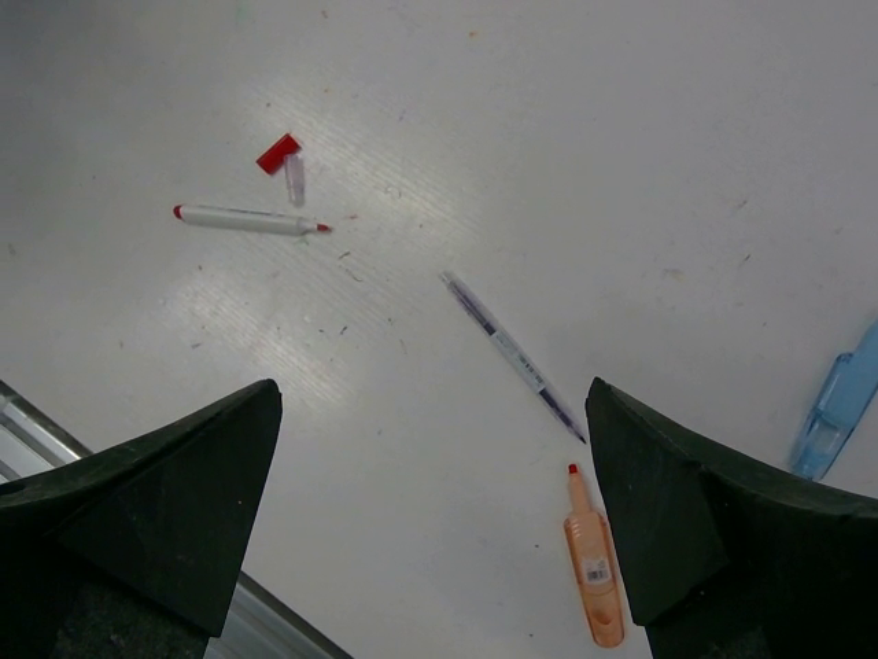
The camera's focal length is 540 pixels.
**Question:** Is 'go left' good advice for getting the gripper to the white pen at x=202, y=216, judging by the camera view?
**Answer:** yes

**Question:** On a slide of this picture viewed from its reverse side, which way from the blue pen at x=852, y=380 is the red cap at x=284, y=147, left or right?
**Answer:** right

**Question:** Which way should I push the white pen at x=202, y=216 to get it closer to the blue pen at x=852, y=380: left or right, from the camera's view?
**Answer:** right

